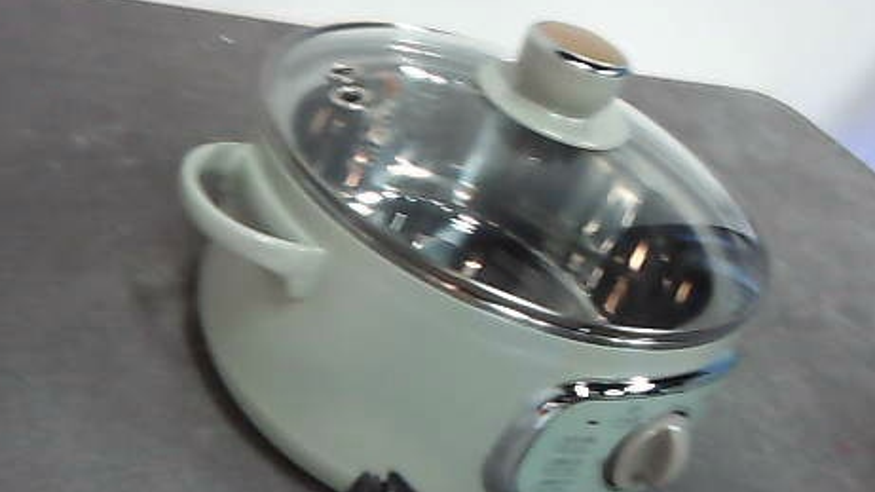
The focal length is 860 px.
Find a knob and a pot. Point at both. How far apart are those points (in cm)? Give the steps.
Knob: at (650, 458), depth ~ 33.3 cm
Pot: at (481, 287), depth ~ 29.5 cm
Gap in the image plane ~ 9.5 cm
Depth gap = 33.3 - 29.5 = 3.8 cm
Straight-line distance = sqrt(gap in the image plane**2 + depth gap**2) = sqrt(9.5**2 + 3.8**2) = 10.2 cm
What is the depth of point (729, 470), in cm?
49.8
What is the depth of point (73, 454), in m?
0.357
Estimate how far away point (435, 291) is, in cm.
29.8
